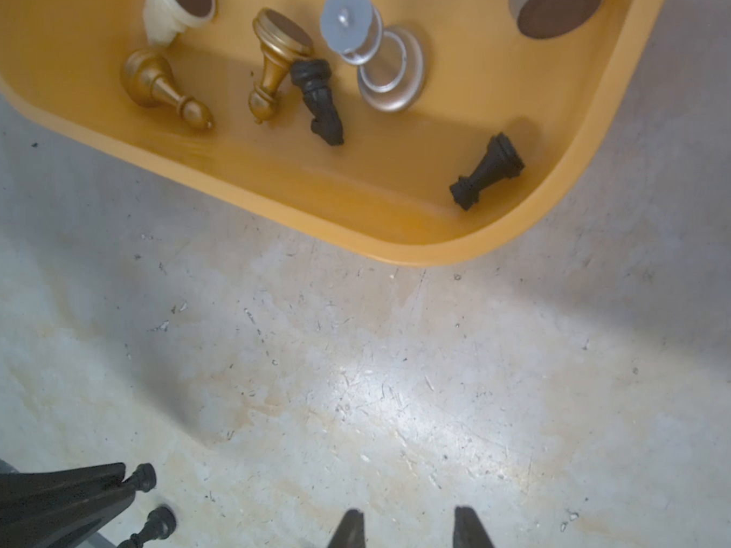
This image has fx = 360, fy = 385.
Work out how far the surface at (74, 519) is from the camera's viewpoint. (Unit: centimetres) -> 17.2cm.
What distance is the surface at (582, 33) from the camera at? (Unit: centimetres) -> 13.0cm.
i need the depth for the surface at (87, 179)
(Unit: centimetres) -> 26.1cm.
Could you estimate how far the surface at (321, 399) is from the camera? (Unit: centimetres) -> 20.0cm.
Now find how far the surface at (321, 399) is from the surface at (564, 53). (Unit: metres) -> 0.185m.
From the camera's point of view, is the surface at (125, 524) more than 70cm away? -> Nope.
